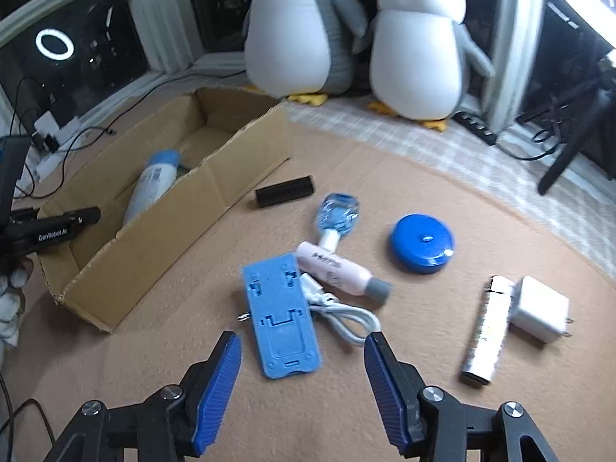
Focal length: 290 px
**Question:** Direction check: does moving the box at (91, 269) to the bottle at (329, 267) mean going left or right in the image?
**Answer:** Right

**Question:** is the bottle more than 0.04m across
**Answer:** No

